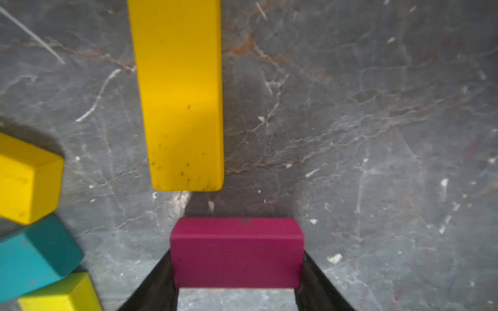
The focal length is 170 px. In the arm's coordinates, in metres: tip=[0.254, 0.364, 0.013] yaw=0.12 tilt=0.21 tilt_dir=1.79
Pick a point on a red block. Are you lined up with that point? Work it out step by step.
Red block: at (227, 253)
Where the gripper would land: (243, 255)
Error right in the image ~ -0.008 m
Error up in the image ~ 0.012 m
Image right, in the arm's axes = (cos(yaw), sin(yaw)) = (cos(0.12), sin(0.12)) = (0.993, 0.120)
Image up, in the arm's axes = (-sin(yaw), cos(yaw)) = (-0.120, 0.993)
Move = error right * image right + error up * image up = -0.008 * (0.993, 0.120) + 0.012 * (-0.120, 0.993) = (-0.009, 0.011) m
Goal = tip + move = (0.254, 0.364) + (-0.009, 0.011) = (0.245, 0.375) m
Length of the move = sqrt((-0.009)**2 + 0.011**2) = 0.014 m
Lined up (within 0.02 m)? 0.014 < 0.02, so yes
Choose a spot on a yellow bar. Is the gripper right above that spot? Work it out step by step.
Yellow bar: at (175, 28)
Where the gripper would land: (243, 255)
Error right in the image ~ -0.024 m
Error up in the image ~ 0.096 m
Image right, in the arm's axes = (cos(yaw), sin(yaw)) = (cos(0.12), sin(0.12)) = (0.993, 0.120)
Image up, in the arm's axes = (-sin(yaw), cos(yaw)) = (-0.120, 0.993)
Move = error right * image right + error up * image up = -0.024 * (0.993, 0.120) + 0.096 * (-0.120, 0.993) = (-0.035, 0.092) m
Goal = tip + move = (0.254, 0.364) + (-0.035, 0.092) = (0.219, 0.456) m
Length of the move = sqrt((-0.035)**2 + 0.092**2) = 0.098 m
Lined up (within 0.02 m)? 0.098 >= 0.02, so no
